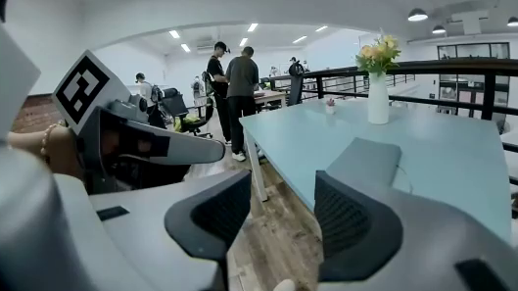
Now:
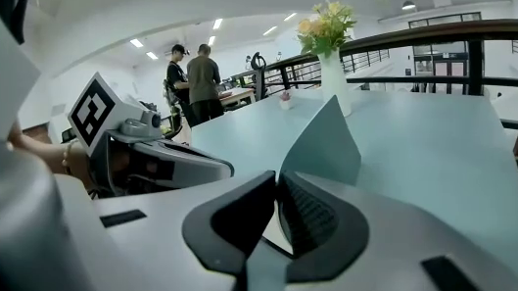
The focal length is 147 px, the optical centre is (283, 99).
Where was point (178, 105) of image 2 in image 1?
[213, 97]
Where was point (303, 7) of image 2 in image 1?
[337, 21]
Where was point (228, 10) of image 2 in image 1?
[268, 17]
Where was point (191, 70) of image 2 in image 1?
[233, 67]
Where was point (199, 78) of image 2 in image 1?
[239, 76]
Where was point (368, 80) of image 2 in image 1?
[395, 98]
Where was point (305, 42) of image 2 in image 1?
[361, 62]
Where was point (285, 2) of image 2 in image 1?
[321, 15]
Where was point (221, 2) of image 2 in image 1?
[263, 8]
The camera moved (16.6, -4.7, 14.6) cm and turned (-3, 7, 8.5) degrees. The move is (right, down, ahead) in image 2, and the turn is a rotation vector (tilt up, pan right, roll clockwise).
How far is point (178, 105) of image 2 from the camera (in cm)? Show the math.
Match in image 1: (213, 97)
Lens distortion: too large to triangulate
Depth by eye ≈ 205.4 cm
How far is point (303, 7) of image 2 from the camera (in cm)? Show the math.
Match in image 1: (337, 21)
Lens distortion: too large to triangulate
Depth by eye ≈ 344.1 cm
